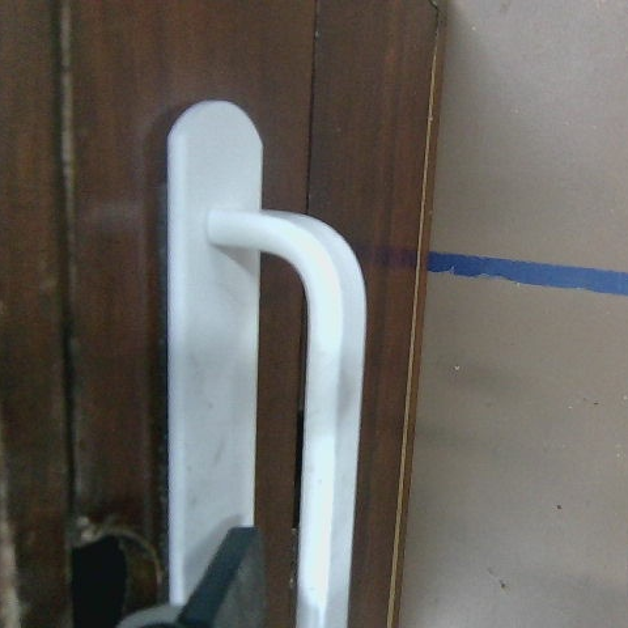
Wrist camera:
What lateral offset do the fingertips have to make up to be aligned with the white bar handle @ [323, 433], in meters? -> left 0.027m
